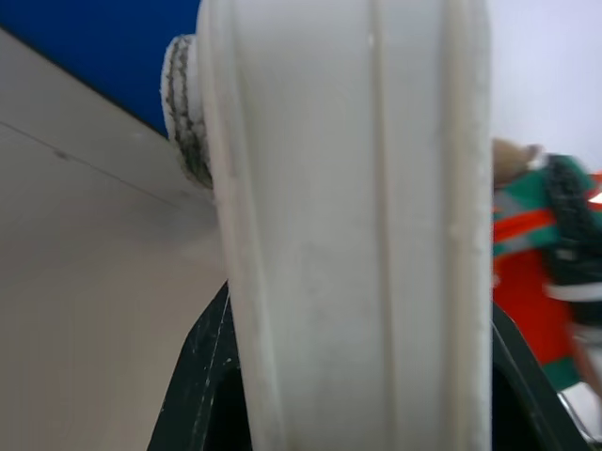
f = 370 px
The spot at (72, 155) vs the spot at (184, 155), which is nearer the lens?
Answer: That would be the spot at (184, 155).
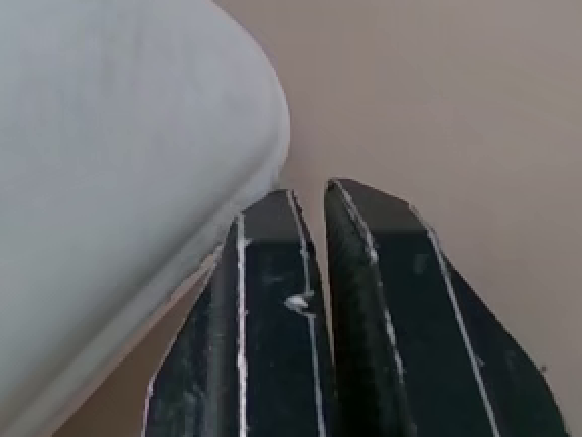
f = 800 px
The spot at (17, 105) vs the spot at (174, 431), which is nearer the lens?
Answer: That would be the spot at (174, 431).
